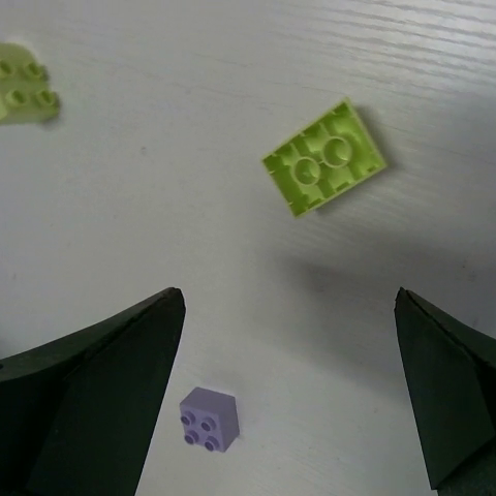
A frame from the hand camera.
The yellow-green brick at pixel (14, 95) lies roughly 20 cm from the fingertips.
